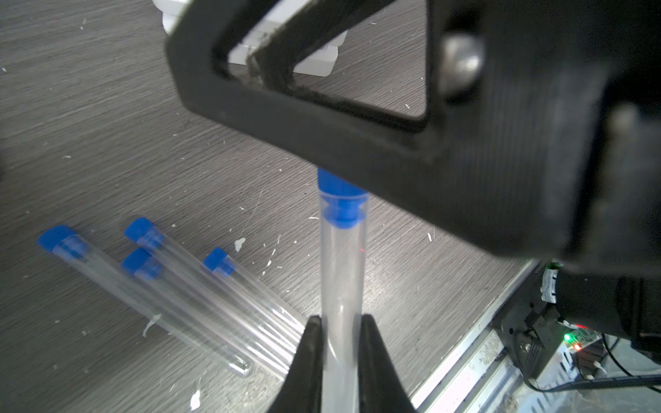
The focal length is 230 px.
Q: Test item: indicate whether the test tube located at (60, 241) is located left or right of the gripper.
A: The answer is left.
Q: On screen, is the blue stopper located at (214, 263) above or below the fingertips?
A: In the picture, the blue stopper located at (214, 263) is above the fingertips.
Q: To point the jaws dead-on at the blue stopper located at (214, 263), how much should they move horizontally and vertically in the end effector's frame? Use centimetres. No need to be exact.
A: Move 9 centimetres to the left and 3 centimetres down.
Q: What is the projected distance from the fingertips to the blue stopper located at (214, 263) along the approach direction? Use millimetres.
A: Around 74 millimetres forward.
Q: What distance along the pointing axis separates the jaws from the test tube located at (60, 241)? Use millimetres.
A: 58 millimetres more.
